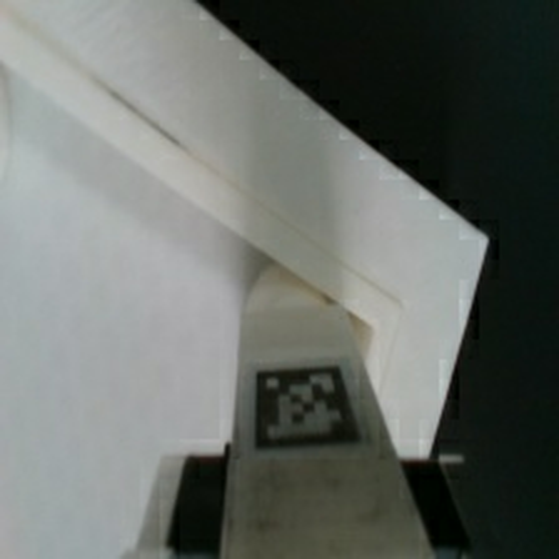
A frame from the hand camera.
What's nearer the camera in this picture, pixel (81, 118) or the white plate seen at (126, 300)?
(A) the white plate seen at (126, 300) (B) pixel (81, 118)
(B)
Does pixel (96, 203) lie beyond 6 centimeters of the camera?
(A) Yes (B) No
(A)
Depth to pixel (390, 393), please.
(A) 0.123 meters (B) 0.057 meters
(A)
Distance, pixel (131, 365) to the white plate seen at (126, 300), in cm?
1.4 centimeters
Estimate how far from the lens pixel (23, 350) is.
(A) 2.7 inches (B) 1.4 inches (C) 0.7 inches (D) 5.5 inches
(D)
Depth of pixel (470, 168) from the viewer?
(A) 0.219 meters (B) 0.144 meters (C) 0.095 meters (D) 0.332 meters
(B)
